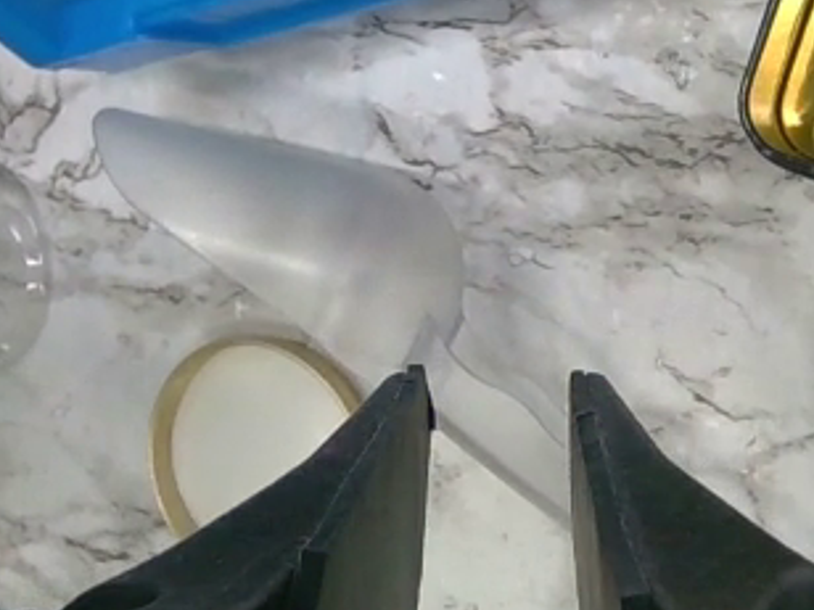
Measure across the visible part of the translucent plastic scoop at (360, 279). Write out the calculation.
Actual size ≈ 5.0 cm
Opposite edges: (315, 340), (424, 194)
Apparent size = sqrt((424 - 315)^2 + (340 - 194)^2) = 182 px
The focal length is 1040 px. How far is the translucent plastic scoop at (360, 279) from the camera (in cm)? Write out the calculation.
Depth = focal length * actual size / apparent size = 1040 * 5.0 / 182 = 28.6 cm
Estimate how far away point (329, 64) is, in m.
0.316
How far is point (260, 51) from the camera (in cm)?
32.5
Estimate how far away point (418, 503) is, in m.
0.136
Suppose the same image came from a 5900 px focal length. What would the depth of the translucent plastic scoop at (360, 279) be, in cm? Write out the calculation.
Depth = focal length * actual size / apparent size = 5900 * 5.0 / 182 = 162.1 cm
